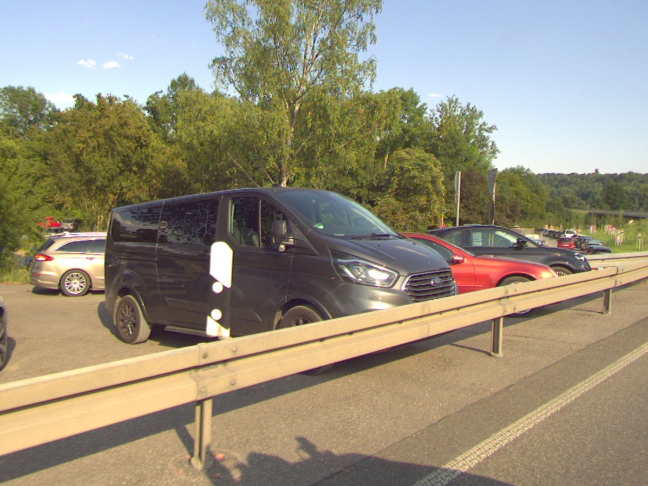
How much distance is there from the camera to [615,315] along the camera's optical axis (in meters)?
8.83

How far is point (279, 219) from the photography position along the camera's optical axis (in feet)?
18.5

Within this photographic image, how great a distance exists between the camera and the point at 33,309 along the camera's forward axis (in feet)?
32.8

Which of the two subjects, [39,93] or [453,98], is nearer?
[39,93]

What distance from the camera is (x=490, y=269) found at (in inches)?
360

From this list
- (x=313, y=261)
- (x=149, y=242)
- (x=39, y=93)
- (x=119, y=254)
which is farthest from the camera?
(x=39, y=93)

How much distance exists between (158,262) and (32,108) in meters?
72.0

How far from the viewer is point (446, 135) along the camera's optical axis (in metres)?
78.0

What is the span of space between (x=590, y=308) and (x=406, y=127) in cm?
6180

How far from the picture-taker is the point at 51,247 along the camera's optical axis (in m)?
12.0

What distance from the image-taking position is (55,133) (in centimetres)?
2564

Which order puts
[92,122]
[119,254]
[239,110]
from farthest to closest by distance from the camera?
[92,122] > [239,110] > [119,254]

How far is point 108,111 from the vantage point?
26531 mm

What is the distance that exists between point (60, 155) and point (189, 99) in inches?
282

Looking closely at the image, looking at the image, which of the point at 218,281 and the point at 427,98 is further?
the point at 427,98

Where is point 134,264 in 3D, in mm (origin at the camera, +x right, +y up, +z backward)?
(-2677, -304, -7340)

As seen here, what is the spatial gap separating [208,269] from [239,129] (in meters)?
19.5

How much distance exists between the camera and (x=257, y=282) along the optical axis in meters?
5.85

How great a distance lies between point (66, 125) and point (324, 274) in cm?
2505

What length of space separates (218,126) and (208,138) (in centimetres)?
92

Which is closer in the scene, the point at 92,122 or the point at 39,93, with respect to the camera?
the point at 92,122

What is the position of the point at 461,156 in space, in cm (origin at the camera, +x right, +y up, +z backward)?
(1617, 1005, -6722)

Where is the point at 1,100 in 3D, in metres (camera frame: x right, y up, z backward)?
(-43.12, 18.33, -65.82)
